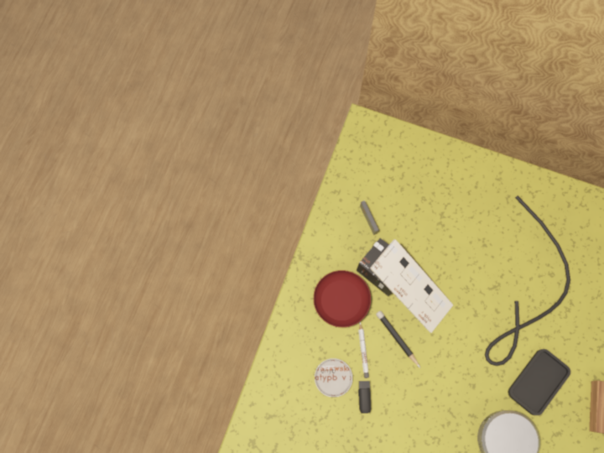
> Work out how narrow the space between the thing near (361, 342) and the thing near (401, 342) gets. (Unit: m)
0.027 metres
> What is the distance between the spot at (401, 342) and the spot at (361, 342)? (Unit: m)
0.061 metres
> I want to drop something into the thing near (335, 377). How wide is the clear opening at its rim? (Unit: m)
0.055 metres
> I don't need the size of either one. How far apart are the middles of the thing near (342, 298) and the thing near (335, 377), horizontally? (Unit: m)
0.120 metres
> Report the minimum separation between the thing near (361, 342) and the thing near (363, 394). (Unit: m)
0.004 metres
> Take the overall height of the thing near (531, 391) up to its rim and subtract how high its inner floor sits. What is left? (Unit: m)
0.008 metres
